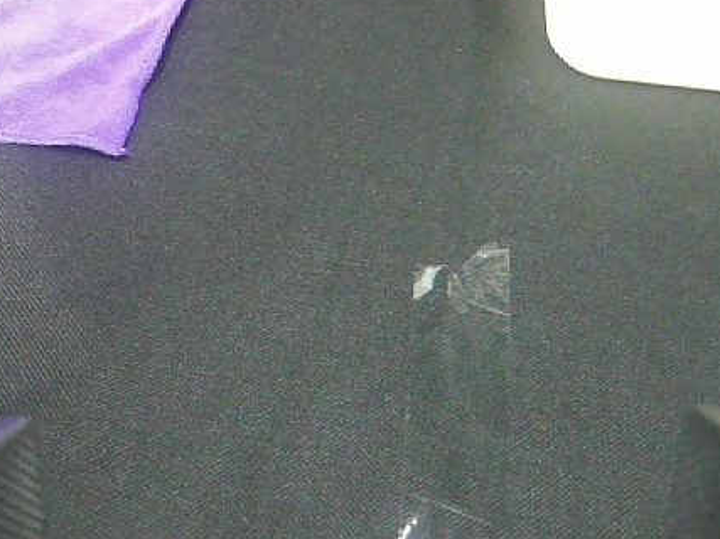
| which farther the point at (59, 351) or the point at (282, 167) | the point at (282, 167) |
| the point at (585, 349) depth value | 15 inches |
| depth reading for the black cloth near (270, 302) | 15 inches |
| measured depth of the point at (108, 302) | 14 inches |
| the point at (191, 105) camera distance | 17 inches |
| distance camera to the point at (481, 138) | 17 inches |
